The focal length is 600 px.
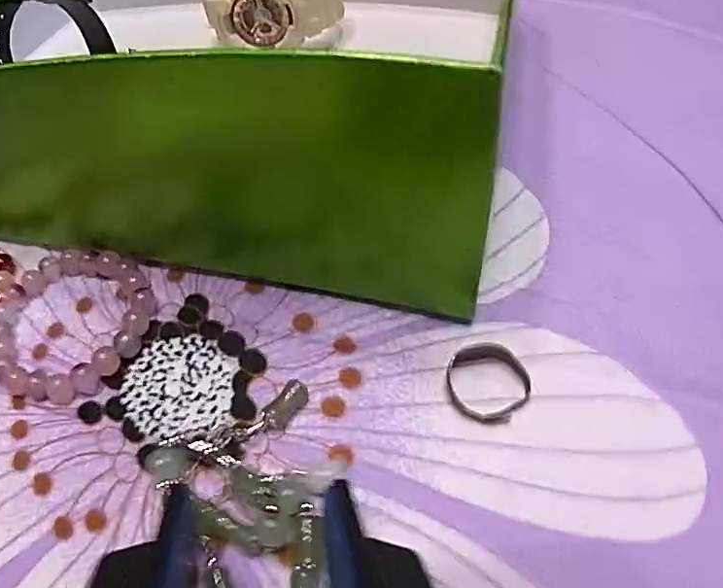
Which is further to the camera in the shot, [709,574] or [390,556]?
[709,574]

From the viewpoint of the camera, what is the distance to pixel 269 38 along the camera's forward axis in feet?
0.824

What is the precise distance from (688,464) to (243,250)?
13.2cm

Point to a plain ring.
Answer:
(464, 402)

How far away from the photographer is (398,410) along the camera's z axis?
0.476 feet

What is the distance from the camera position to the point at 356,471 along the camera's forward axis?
135 mm

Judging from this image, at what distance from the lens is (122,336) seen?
15.6 centimetres

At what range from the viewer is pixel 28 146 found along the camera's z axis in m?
0.149

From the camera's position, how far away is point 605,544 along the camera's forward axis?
4.72 inches

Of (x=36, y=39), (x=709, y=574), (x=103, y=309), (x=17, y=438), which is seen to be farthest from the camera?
(x=36, y=39)

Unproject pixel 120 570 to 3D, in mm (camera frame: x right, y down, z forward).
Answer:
(-38, 44, 83)

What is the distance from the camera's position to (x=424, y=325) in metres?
0.162

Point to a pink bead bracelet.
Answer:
(66, 387)

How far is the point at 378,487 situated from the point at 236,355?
53 millimetres

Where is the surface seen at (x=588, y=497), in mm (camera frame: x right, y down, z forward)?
(55, 46, 128)

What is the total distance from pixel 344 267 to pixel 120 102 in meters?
0.071

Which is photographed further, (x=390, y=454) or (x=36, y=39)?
(x=36, y=39)

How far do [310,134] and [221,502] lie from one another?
0.281 feet

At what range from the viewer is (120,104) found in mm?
131
